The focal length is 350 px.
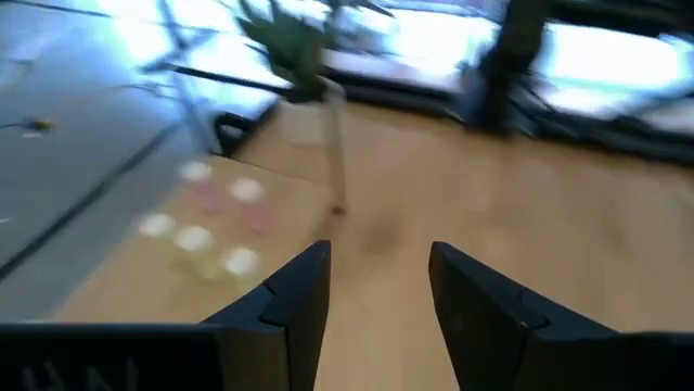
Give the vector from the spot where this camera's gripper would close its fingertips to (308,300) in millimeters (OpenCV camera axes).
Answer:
(-18, 1, -40)

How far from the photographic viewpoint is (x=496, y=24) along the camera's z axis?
47.9 cm

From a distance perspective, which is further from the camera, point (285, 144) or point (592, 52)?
point (592, 52)

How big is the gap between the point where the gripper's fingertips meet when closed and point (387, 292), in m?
0.30

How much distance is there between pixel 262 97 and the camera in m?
0.63

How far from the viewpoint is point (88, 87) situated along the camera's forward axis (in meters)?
2.59

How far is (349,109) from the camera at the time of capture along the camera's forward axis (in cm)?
63.8

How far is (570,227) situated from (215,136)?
1.779ft

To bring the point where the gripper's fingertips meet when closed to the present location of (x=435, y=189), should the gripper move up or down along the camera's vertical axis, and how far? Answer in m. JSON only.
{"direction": "up", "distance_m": 0.032}

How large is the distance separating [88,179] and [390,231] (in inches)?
82.54

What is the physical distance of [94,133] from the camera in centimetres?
220.3

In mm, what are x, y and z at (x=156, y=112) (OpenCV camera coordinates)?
(-1301, -580, 2344)

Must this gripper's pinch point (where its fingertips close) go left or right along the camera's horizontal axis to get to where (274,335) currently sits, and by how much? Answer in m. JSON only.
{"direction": "left", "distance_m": 0.022}

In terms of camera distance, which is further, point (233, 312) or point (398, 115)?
point (398, 115)

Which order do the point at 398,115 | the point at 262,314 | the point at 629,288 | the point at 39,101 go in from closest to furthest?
1. the point at 262,314
2. the point at 629,288
3. the point at 398,115
4. the point at 39,101

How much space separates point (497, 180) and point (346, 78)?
1.134 ft

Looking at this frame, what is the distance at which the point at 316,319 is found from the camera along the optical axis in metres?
0.08

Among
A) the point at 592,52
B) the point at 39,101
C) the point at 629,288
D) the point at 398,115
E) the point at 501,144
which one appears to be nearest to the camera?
the point at 629,288

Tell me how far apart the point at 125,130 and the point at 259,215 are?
231.0cm

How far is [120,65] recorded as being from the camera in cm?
280.0

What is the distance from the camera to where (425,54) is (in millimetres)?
731

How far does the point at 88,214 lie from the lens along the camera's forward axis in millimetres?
1736

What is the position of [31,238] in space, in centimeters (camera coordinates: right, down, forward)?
(-150.5, 18.7, 164.2)

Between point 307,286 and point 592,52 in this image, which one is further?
point 592,52

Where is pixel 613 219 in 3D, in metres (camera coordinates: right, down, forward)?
(0.341, 0.027, 0.450)

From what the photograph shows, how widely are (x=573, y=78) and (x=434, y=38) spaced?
29.4 cm

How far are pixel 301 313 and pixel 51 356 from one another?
0.04 metres
